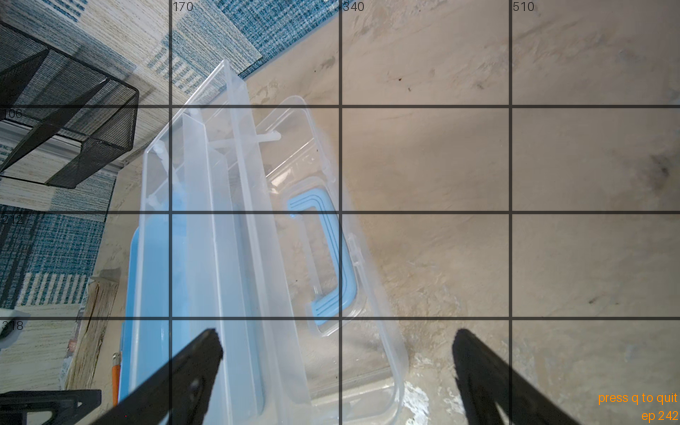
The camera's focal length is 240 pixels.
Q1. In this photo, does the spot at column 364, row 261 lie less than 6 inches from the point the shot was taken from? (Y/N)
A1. N

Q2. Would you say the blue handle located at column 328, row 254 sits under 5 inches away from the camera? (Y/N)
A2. N

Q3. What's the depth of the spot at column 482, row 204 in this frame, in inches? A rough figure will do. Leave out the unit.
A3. 7

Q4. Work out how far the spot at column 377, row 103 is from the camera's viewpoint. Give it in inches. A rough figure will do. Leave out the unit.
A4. 10

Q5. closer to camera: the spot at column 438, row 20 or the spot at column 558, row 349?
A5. spot at column 558, row 349

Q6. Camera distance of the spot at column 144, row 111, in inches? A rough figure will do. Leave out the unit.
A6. 21

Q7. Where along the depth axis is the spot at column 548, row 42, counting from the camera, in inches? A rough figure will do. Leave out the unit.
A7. 7

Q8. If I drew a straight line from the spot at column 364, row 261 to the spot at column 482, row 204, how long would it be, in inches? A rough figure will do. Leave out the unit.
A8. 4

